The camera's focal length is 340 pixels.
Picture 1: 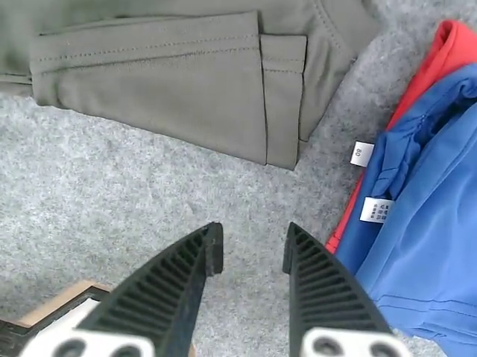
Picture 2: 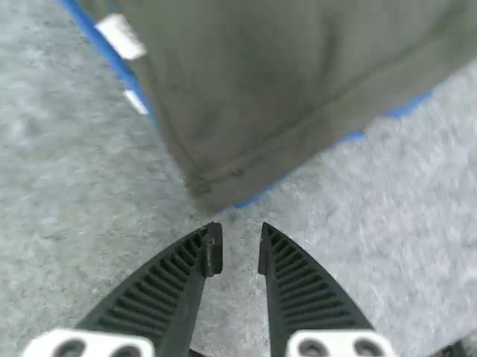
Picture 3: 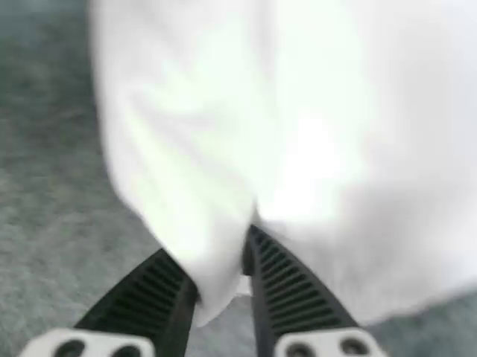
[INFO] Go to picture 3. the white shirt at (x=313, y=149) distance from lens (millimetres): 116
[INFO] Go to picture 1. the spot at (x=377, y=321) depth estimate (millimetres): 83
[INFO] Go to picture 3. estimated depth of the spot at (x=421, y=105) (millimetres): 118
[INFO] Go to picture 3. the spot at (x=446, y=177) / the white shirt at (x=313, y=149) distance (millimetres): 54
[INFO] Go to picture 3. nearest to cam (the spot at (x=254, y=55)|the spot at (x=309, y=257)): spot at (x=254, y=55)
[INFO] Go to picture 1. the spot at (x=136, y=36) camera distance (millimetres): 190
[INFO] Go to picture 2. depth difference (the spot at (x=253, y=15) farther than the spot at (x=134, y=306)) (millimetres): 63
